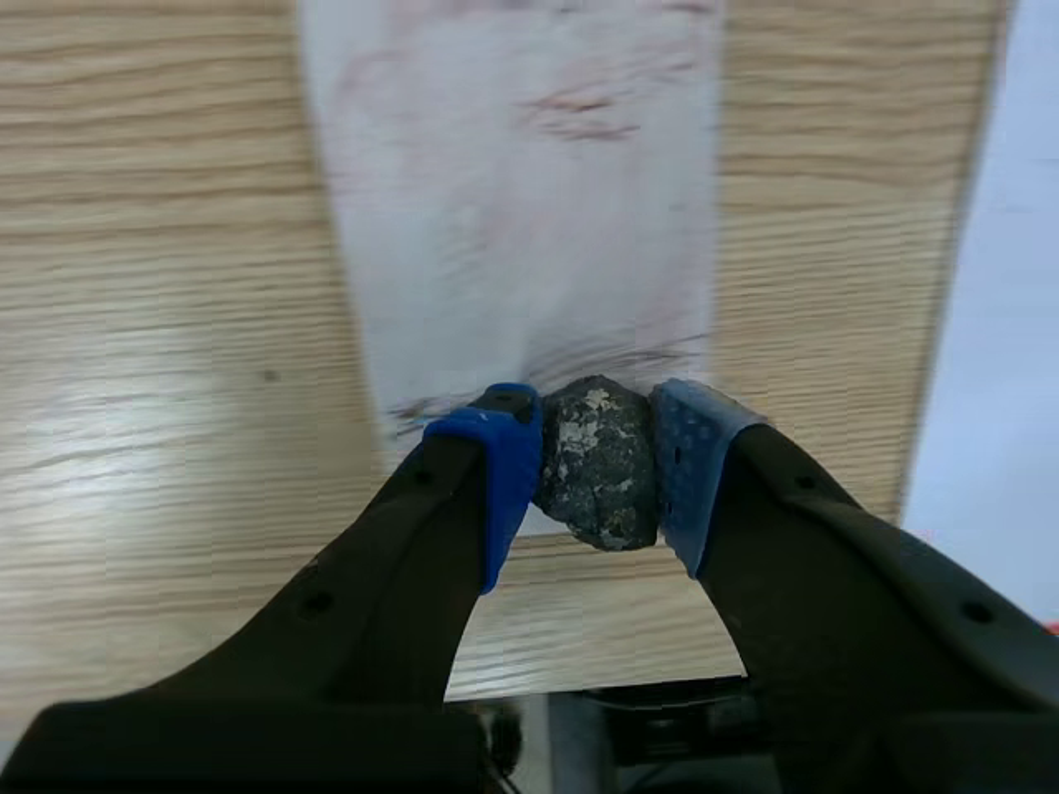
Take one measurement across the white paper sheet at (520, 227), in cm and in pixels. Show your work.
Actual size ≈ 6.1 cm
Opposite edges: (336, 227), (713, 227)
Size in pixels = 713 - 336 = 377 px
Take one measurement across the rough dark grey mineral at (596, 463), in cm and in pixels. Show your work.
Actual size ≈ 2.1 cm
Opposite edges: (543, 463), (652, 463)
Size in pixels = 652 - 543 = 109 px
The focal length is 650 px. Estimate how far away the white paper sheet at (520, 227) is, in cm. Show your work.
Distance from the camera = focal length × actual size / size in pixels = 650 × 6.1 / 377 = 10.5 cm
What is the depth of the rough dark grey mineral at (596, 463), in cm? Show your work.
Distance from the camera = focal length × actual size / size in pixels = 650 × 2.1 / 109 = 12.5 cm
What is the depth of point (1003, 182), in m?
0.11
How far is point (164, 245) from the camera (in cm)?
11.1
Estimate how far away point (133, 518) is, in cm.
13.5
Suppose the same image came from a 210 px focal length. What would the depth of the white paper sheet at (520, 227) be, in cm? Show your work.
Distance from the camera = focal length × actual size / size in pixels = 210 × 6.1 / 377 = 3.4 cm
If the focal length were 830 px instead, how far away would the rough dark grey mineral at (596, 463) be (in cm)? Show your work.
Distance from the camera = focal length × actual size / size in pixels = 830 × 2.1 / 109 = 16.0 cm
